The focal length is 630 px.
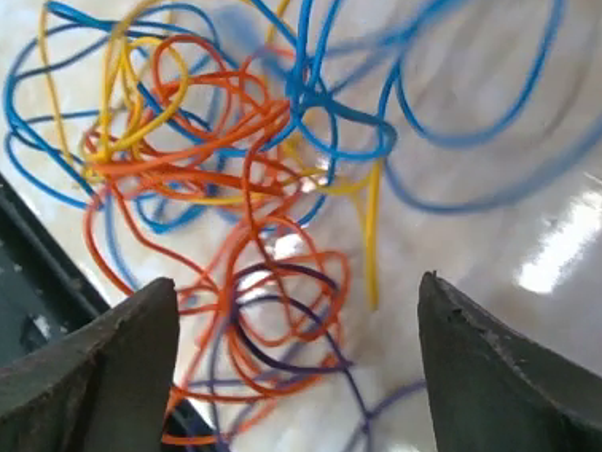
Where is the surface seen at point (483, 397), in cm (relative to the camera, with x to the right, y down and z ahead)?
(2.9, 2.7, 9.9)

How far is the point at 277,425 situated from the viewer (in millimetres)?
188

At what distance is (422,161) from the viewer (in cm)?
17.0

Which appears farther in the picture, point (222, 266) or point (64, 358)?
point (222, 266)

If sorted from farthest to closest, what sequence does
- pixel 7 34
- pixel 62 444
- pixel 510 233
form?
pixel 7 34, pixel 510 233, pixel 62 444

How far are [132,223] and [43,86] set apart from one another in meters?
0.081

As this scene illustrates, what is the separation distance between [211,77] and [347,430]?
0.118 m

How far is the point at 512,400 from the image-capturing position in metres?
0.086

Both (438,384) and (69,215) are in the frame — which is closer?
(438,384)

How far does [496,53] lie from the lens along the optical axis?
16.2cm

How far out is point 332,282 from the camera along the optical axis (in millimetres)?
181

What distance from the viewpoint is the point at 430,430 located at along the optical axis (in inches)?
6.45

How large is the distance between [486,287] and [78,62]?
0.593 ft

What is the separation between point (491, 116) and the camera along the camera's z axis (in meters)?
0.161

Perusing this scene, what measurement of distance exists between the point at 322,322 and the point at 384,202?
39mm

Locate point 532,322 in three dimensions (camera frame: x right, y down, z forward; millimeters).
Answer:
(57, 24, 152)

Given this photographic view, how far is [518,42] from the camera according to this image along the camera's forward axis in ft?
0.521

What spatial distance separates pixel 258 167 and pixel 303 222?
0.023m

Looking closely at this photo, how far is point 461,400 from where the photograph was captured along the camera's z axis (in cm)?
11.3

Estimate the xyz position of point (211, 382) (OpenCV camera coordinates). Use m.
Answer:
(-0.029, 0.050, 0.202)

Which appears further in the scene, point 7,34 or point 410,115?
point 7,34

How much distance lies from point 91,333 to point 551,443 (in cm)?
7.4

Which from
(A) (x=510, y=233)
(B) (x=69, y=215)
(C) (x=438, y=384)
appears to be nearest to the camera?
(C) (x=438, y=384)
